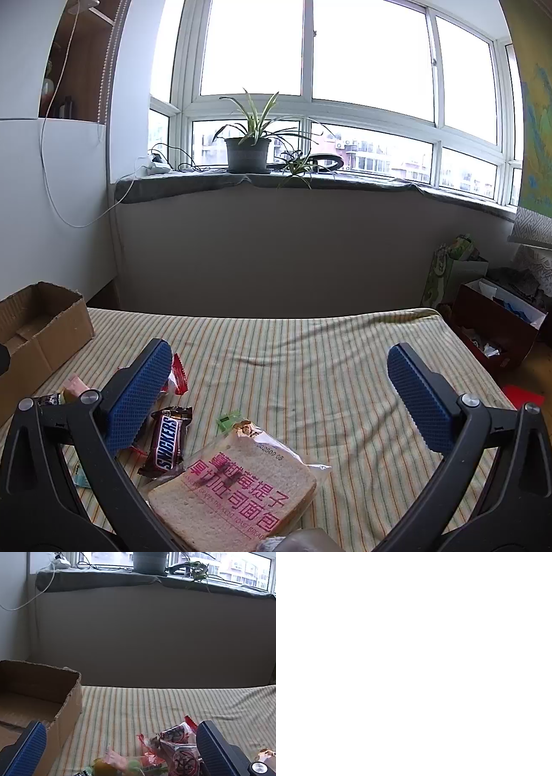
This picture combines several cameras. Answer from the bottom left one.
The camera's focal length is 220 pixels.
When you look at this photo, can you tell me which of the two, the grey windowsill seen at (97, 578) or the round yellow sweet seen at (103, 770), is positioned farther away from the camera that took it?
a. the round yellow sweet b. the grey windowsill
b

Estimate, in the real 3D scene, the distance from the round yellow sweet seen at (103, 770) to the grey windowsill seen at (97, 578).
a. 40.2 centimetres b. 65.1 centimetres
b

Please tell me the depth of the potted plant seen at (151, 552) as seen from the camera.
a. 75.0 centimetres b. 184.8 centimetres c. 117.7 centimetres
a

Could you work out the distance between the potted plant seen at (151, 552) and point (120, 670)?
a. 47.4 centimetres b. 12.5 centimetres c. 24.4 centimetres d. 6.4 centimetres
a

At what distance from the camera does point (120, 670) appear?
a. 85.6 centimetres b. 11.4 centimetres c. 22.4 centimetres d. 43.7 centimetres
a

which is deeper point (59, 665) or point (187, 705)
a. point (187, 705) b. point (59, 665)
b

